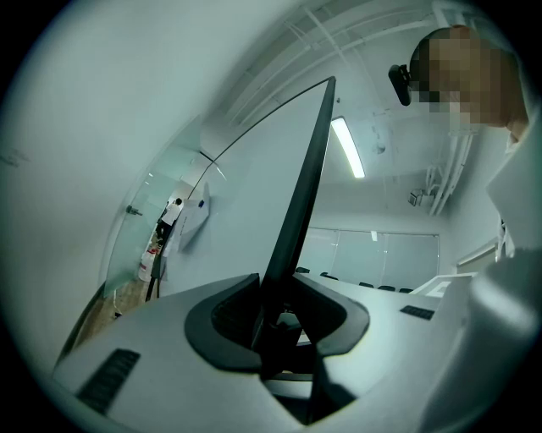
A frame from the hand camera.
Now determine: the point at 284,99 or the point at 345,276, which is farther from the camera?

point at 345,276

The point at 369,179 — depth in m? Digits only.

2.40

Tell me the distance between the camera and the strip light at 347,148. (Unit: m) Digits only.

1.52

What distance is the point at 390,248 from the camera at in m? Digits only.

2.08

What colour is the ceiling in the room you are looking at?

The ceiling is white.

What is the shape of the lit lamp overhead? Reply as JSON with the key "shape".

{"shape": "long thin rectangle"}

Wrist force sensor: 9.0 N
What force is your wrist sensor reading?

9.0 N

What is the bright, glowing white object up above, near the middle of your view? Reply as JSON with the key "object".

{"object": "ceiling light"}

